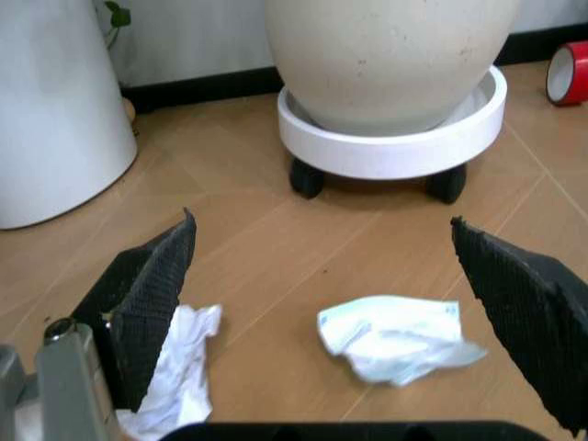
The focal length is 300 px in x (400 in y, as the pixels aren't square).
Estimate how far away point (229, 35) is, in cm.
92.1
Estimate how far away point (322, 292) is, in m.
0.410
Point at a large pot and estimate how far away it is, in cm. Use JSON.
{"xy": [370, 66], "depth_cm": 39.0}
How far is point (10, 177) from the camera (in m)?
0.573
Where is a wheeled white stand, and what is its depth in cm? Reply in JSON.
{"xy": [437, 153], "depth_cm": 42.6}
